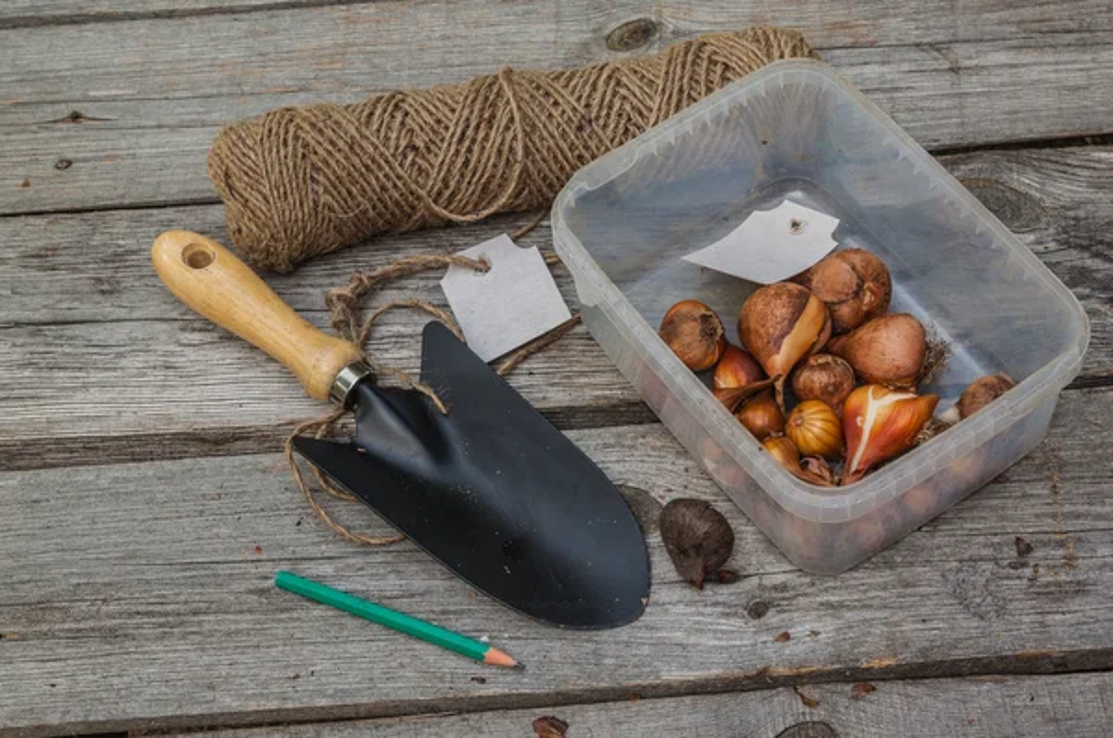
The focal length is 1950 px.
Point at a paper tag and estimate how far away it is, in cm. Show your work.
Pixel: (772, 243)
Endpoints: (685, 260), (837, 227)
Apparent span = √((837 − 685)² + (260 − 227)²) = 156 px
True span ≈ 7.3 cm
Distance from the camera = focal length × true span / apparent span = 1950 × 7.3 / 156 = 91.2 cm
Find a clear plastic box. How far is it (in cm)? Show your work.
Pixel: (872, 214)
Endpoints: (616, 151), (1032, 447)
Apparent span = √((1032 − 616)² + (447 − 151)²) = 511 px
True span ≈ 23.6 cm
Distance from the camera = focal length × true span / apparent span = 1950 × 23.6 / 511 = 90.1 cm
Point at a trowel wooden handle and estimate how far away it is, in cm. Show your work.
Pixel: (249, 308)
Endpoints: (154, 240), (338, 373)
Apparent span = √((338 − 154)² + (373 − 240)²) = 227 px
True span ≈ 10.4 cm
Distance from the camera = focal length × true span / apparent span = 1950 × 10.4 / 227 = 89.3 cm
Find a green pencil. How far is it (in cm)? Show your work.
Pixel: (394, 620)
Endpoints: (275, 575), (524, 668)
Apparent span = √((524 − 275)² + (668 − 575)²) = 266 px
True span ≈ 11.4 cm
Distance from the camera = focal length × true span / apparent span = 1950 × 11.4 / 266 = 83.6 cm
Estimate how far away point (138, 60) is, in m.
1.040
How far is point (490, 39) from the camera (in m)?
1.036
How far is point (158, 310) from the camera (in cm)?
94.4
